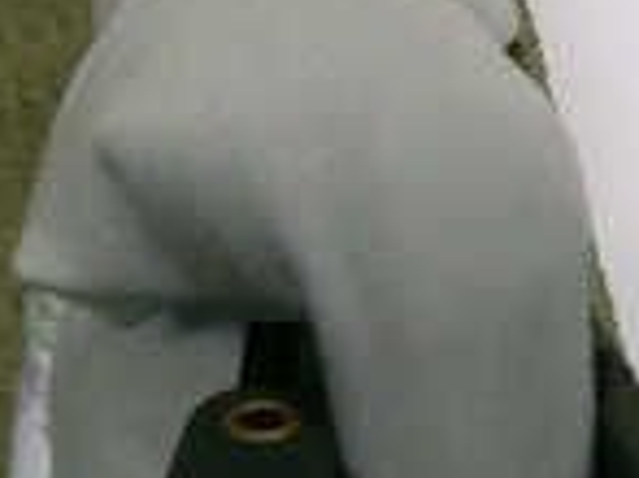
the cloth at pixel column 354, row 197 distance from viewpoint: 0.078 metres.
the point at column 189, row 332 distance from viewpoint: 0.129 metres.
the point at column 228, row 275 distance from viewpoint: 0.092 metres.
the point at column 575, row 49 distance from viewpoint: 0.359 metres.
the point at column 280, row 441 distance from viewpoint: 0.076 metres.
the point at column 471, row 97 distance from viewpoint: 0.082 metres.
